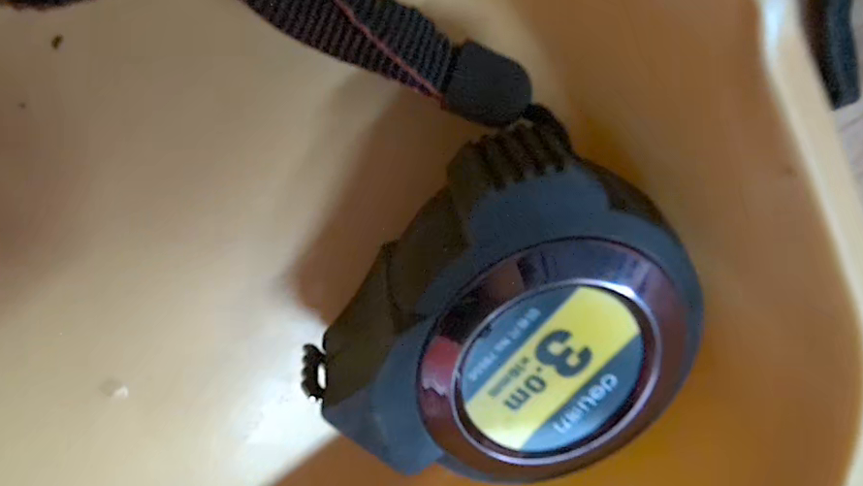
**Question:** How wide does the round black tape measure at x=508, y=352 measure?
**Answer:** That'd be about 2.3 inches.

